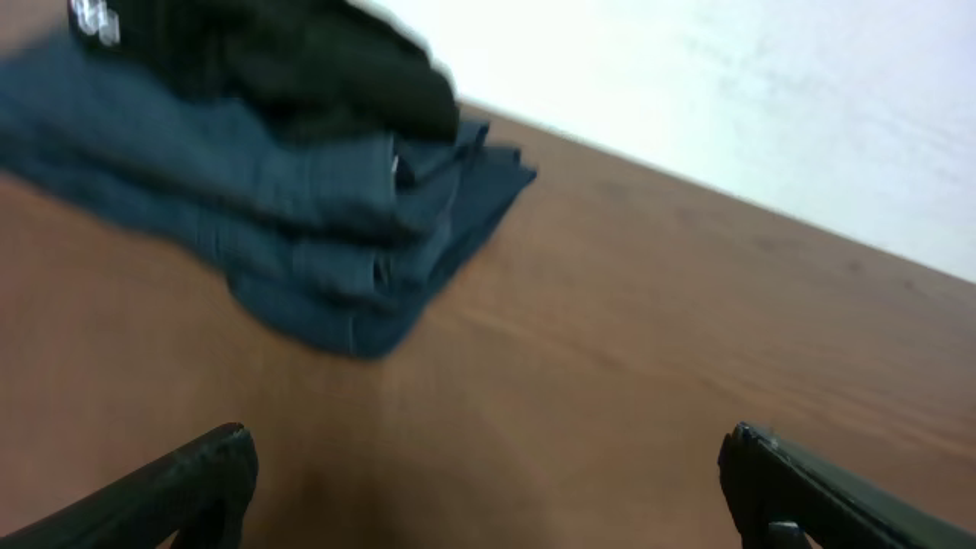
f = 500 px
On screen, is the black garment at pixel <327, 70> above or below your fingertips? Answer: The black garment at pixel <327, 70> appears above the fingertips in the 2D image.
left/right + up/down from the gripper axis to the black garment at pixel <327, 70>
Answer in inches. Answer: To line the gripper up with the black garment at pixel <327, 70> in its own frame, it should move 3.5 in to the left and 2.1 in up.
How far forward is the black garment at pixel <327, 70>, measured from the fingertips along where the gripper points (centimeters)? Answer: Along the tool axis, the black garment at pixel <327, 70> sits beyond the tool tip by 21.7 cm.
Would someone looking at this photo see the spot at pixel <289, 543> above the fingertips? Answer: No.
